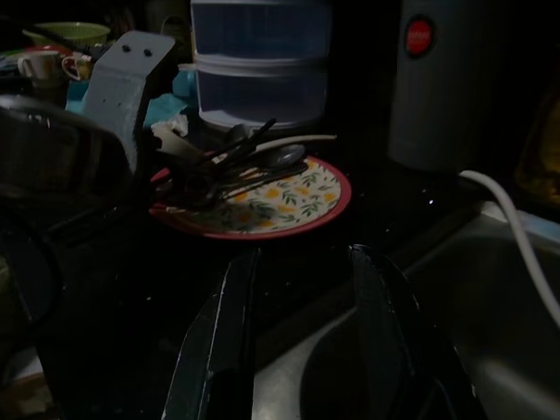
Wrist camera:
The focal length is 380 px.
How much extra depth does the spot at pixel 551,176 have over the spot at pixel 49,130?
21.8 centimeters
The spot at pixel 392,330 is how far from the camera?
7.5 centimeters
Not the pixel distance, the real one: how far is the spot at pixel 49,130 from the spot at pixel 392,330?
20.1 centimeters
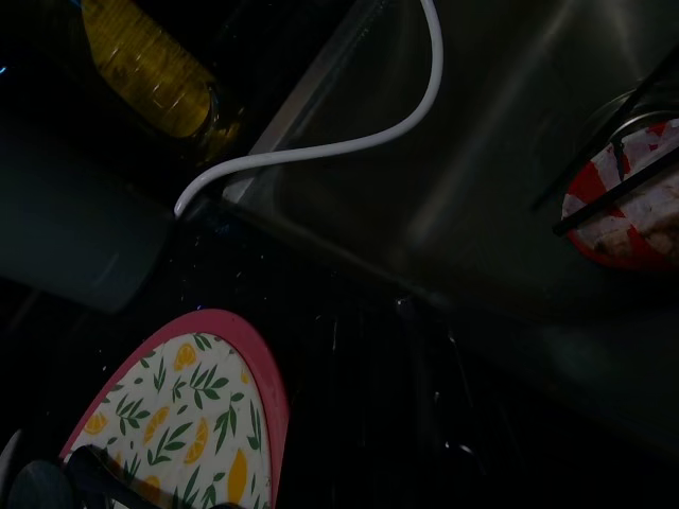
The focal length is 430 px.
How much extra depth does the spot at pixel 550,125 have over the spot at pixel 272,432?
28.2 centimeters
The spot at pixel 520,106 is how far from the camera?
44.9 centimeters
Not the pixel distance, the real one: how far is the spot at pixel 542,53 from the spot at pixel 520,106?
7.4 centimeters
